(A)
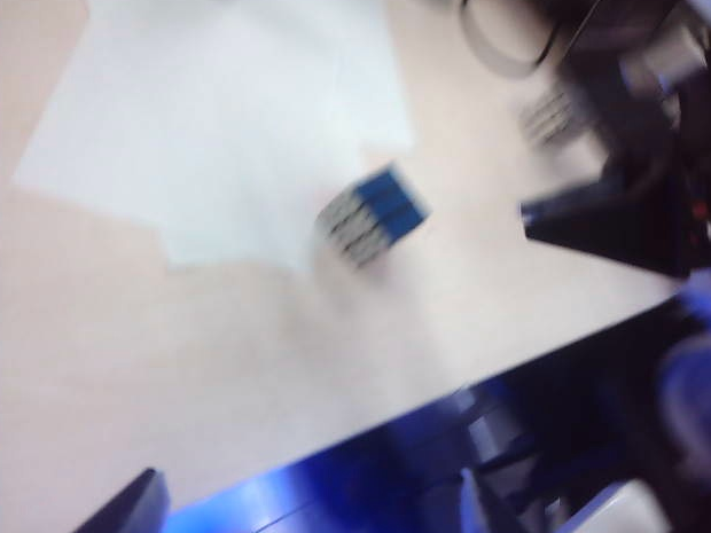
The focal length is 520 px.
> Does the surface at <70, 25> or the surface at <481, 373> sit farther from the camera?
the surface at <481, 373>
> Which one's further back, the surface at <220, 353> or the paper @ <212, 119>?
the paper @ <212, 119>
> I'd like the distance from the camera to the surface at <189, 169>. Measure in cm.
about 40.1 centimetres
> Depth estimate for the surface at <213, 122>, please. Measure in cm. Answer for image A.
about 43.1 centimetres
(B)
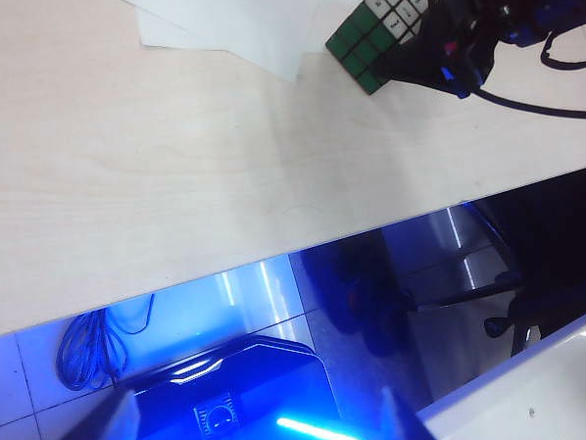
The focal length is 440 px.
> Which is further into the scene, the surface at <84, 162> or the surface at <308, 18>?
the surface at <308, 18>
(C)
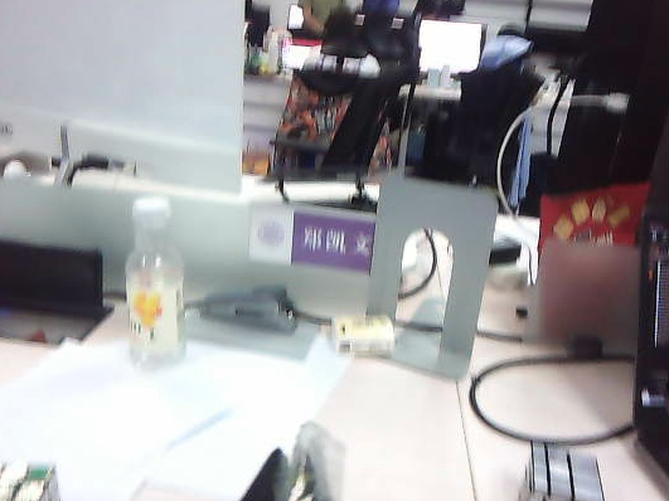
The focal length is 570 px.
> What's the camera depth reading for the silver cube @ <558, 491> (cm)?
about 47.8 centimetres
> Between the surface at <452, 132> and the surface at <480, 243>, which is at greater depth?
the surface at <452, 132>
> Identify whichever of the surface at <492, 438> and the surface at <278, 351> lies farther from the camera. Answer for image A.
the surface at <492, 438>
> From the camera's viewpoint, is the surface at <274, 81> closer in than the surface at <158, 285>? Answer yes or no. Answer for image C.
no
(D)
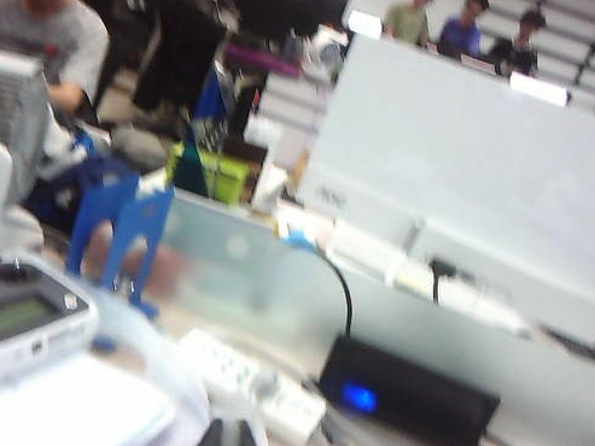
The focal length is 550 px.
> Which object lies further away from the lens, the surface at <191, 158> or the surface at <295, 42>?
the surface at <295, 42>
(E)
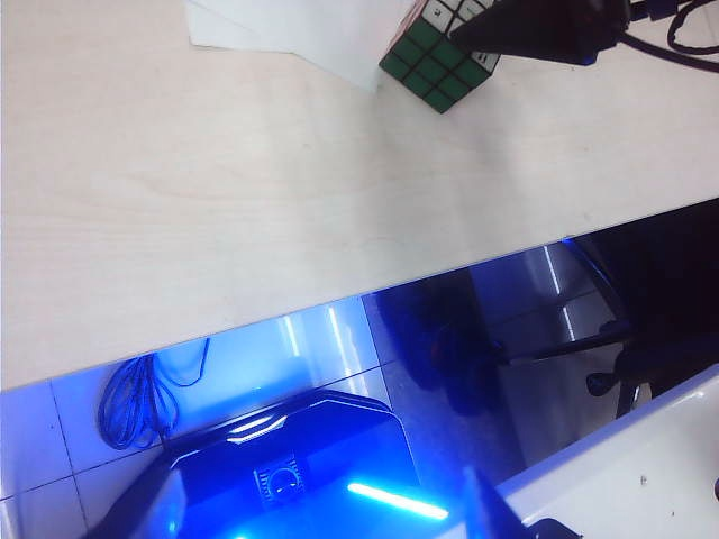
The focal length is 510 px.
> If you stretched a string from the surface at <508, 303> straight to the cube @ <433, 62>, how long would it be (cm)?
about 99.5 centimetres
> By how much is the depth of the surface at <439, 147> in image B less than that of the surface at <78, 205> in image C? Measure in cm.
40.8 centimetres
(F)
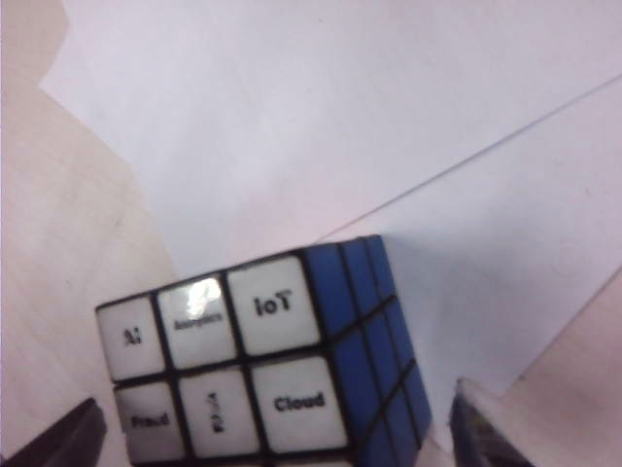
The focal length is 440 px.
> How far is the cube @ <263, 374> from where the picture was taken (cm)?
about 8.6 centimetres
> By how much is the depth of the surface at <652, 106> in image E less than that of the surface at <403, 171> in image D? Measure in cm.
43.2 centimetres
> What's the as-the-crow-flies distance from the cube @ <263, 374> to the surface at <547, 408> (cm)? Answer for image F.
about 8.2 centimetres
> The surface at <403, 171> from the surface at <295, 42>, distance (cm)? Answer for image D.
about 345.8 centimetres
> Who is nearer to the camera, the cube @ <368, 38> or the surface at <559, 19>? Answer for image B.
the surface at <559, 19>
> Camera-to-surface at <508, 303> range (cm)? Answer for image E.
about 125.0 centimetres
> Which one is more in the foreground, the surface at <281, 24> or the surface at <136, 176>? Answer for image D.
the surface at <136, 176>
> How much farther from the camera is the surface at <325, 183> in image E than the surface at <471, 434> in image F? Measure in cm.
23.7 centimetres
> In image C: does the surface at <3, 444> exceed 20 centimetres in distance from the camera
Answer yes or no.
yes
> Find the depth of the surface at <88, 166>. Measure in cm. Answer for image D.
about 93.0 centimetres
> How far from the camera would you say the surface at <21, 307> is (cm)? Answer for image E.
about 25.0 centimetres
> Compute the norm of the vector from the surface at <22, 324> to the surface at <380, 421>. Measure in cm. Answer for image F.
about 19.0 centimetres
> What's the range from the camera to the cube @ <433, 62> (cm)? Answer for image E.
about 32.6 centimetres
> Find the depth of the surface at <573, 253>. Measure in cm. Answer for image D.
about 82.5 centimetres
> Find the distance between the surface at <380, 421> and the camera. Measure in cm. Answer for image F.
about 9.4 centimetres
